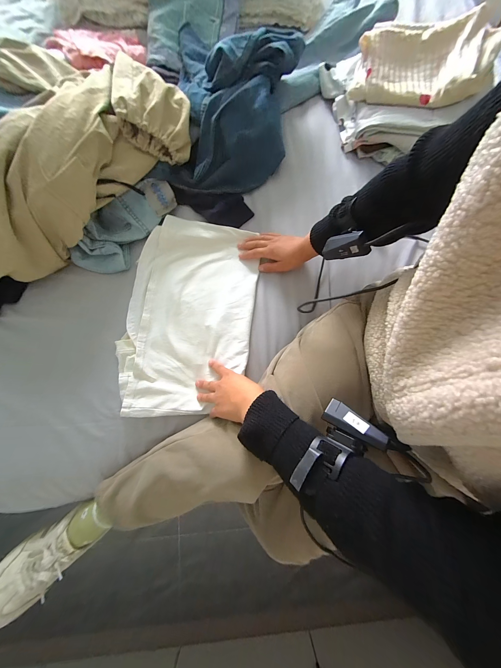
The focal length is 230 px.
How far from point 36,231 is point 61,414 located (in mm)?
337

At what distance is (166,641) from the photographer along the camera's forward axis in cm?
66.8

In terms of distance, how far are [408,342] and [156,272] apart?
0.480 metres

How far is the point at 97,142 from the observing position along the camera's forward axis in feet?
1.372

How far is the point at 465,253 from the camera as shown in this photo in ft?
0.474

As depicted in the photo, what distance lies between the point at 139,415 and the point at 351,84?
88.2cm

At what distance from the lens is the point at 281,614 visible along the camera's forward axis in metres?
0.711

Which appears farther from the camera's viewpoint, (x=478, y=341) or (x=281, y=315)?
(x=281, y=315)

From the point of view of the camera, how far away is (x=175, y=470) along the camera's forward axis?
358 millimetres

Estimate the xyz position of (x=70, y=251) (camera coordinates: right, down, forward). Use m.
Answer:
(-0.385, -0.176, 0.490)

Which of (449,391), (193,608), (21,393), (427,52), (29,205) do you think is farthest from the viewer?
(193,608)

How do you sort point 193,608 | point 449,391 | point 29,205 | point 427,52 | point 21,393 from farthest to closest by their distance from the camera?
point 193,608 → point 427,52 → point 21,393 → point 29,205 → point 449,391

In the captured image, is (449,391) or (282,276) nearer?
(449,391)

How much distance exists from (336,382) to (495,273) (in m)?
0.227

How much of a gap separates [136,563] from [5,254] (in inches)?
38.60

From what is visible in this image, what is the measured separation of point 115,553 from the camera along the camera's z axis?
771 mm

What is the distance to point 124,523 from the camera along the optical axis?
383mm

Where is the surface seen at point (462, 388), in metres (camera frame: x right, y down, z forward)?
(0.122, 0.032, 0.132)

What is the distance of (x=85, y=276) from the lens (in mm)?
498

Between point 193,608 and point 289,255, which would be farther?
point 193,608

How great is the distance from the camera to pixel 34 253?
0.429 metres

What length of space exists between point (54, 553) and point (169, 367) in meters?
0.357

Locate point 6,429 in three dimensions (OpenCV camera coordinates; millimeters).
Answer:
(-438, 172, 411)
